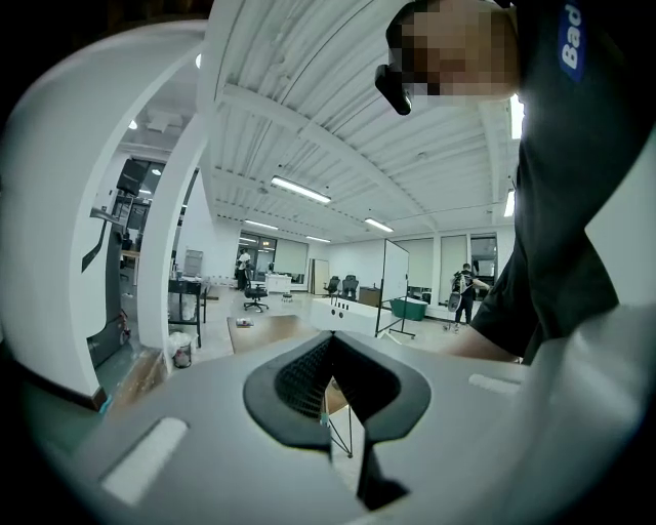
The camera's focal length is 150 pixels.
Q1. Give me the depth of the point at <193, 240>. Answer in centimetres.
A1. approximately 464 cm

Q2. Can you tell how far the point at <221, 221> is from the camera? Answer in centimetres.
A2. approximately 516 cm

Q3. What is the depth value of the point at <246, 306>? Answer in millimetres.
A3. approximately 3615 mm

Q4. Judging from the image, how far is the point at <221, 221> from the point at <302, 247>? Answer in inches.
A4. approximately 131 in

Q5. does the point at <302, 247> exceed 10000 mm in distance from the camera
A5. no

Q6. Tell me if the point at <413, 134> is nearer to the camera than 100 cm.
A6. no

